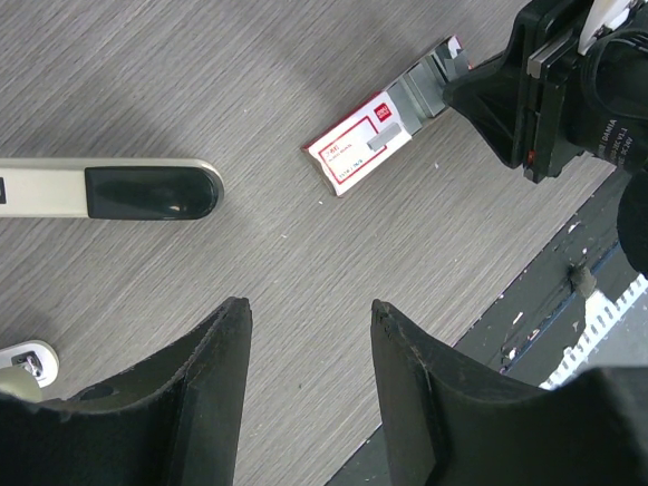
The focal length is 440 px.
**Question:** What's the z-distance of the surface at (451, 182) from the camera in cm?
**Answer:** 33.8 centimetres.

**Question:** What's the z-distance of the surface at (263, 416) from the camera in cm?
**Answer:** 32.3 centimetres.

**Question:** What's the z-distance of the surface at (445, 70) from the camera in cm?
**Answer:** 30.9 centimetres.

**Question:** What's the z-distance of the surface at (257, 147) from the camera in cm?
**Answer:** 28.5 centimetres.

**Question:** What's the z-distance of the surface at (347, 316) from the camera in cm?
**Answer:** 33.0 centimetres.

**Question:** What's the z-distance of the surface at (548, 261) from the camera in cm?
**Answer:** 38.5 centimetres.

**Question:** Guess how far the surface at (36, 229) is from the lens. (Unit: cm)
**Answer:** 25.3 centimetres.

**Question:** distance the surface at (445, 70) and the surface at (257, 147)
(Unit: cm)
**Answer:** 14.3 centimetres.

